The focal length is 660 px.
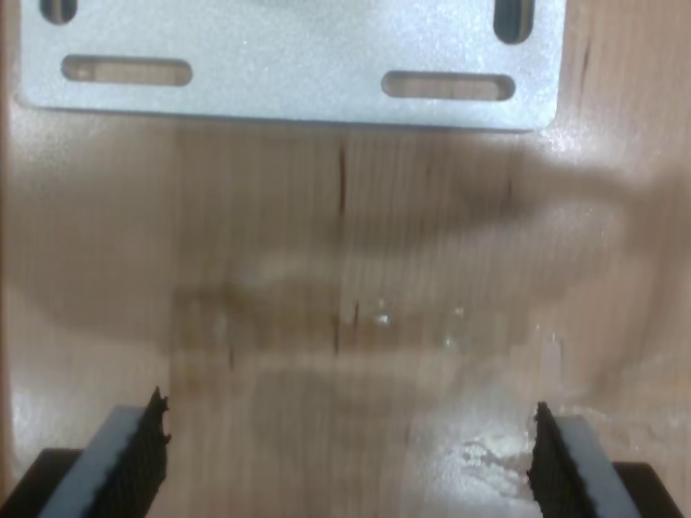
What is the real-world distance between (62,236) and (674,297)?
0.492ft

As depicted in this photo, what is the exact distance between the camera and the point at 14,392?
0.548 feet

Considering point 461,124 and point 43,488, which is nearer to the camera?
point 43,488

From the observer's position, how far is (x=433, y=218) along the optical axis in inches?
6.27

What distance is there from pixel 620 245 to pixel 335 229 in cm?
6.9

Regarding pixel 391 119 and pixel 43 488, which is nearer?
pixel 43 488

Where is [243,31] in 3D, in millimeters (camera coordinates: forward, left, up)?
(149, 25, 51)

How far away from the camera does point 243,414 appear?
0.168 meters

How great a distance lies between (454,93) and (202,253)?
0.234 ft

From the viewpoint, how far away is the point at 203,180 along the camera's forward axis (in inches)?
6.23

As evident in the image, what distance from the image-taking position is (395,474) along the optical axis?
0.170m

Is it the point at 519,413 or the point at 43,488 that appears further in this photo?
the point at 519,413

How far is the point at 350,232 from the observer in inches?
6.30

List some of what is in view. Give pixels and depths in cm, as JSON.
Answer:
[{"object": "metal bracket", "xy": [293, 64], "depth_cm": 15.0}]

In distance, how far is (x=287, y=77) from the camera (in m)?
0.151

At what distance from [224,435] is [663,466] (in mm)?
113

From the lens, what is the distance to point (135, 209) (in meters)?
0.159

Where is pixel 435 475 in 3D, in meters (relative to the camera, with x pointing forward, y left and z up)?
(0.170, -0.021, -0.056)
